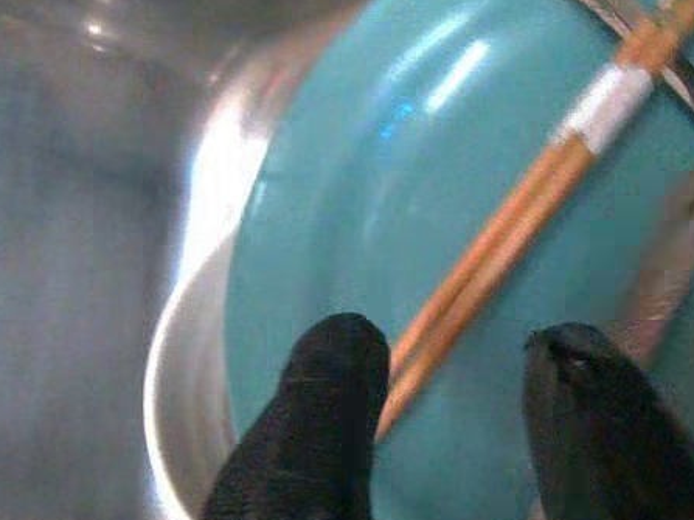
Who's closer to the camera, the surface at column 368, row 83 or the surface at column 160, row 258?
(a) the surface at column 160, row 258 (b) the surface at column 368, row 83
b
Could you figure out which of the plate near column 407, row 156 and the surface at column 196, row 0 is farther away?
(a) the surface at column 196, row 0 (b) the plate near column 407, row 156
a
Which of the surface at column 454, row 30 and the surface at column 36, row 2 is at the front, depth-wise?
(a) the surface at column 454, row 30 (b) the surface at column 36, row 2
a
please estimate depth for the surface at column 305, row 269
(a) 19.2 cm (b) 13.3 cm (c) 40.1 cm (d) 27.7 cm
a
